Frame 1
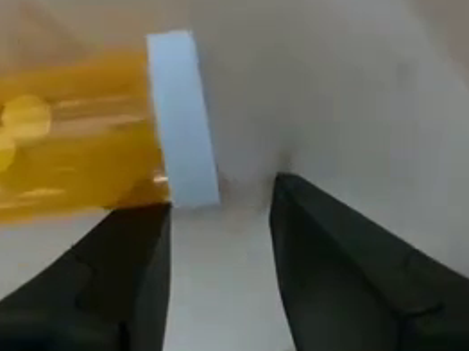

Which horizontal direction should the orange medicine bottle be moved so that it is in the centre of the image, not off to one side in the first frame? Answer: right
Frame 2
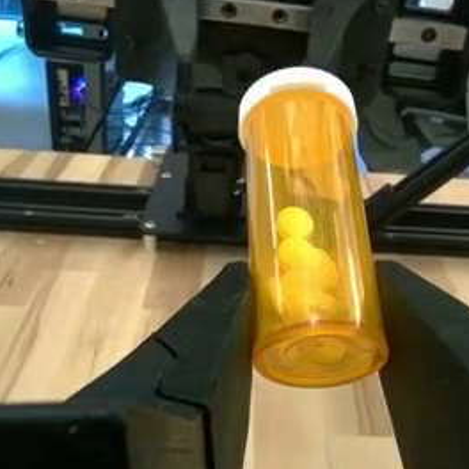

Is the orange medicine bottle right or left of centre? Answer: right
